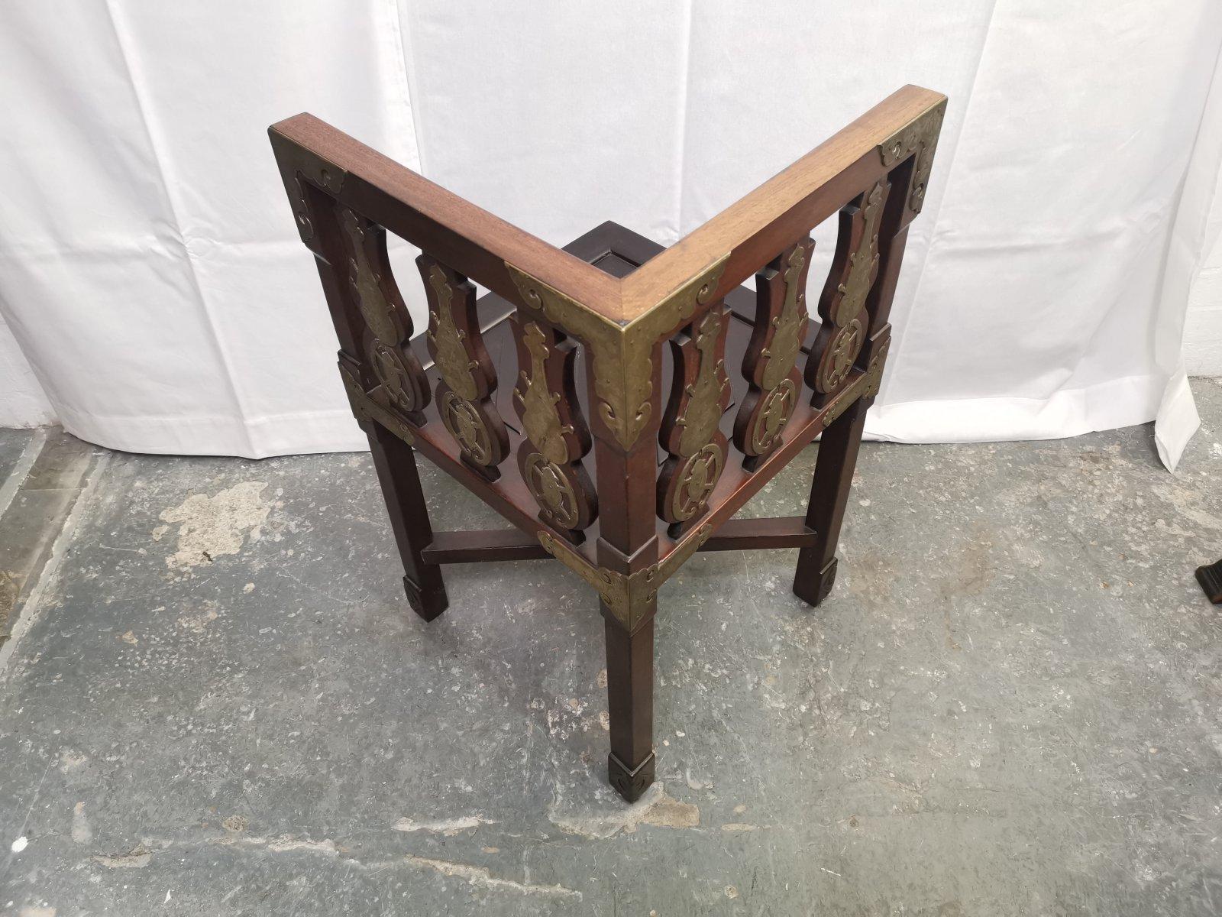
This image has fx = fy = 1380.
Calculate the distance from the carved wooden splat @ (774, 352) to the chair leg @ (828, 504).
0.49 m
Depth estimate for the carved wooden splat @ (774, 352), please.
1.40 m
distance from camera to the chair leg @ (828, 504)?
1.84 m
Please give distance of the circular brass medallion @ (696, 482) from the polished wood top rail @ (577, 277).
0.30 m
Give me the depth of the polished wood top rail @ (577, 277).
1.24 m
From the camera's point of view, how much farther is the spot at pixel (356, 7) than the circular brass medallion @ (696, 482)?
0.33 m
